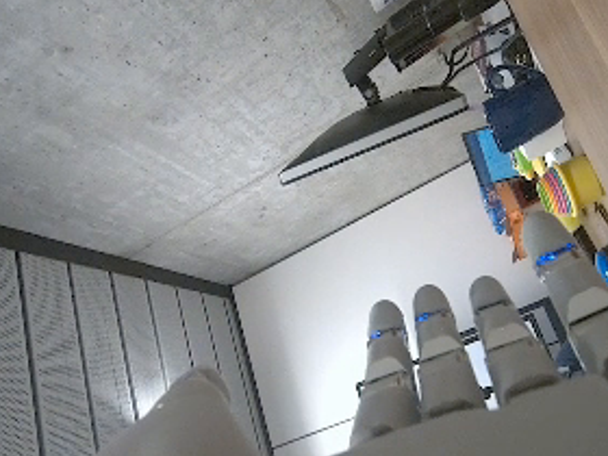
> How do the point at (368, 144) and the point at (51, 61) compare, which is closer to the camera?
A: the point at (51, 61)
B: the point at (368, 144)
B
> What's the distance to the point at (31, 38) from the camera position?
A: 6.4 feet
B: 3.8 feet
B
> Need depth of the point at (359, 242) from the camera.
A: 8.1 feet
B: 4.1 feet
A
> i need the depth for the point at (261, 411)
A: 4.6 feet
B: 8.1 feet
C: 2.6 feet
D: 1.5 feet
B
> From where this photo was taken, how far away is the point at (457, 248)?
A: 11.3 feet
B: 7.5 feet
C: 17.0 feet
B
